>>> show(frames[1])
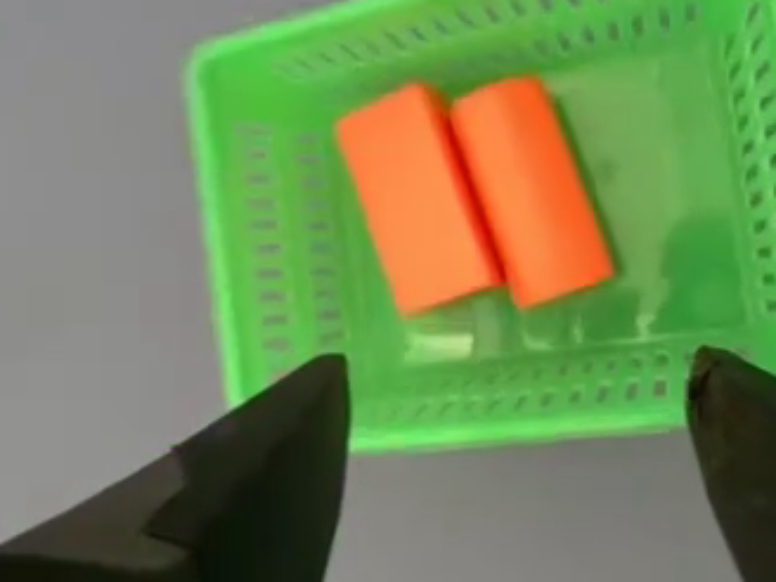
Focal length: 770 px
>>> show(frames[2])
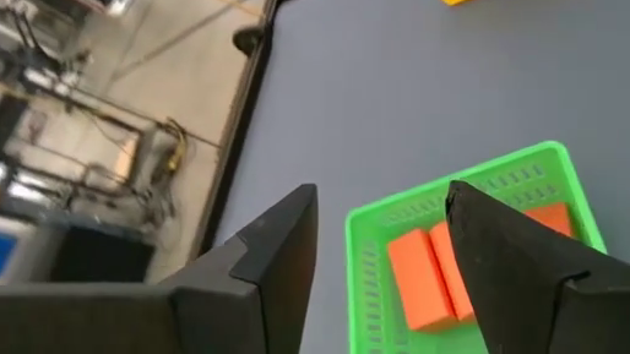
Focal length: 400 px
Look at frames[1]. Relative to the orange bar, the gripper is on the left.
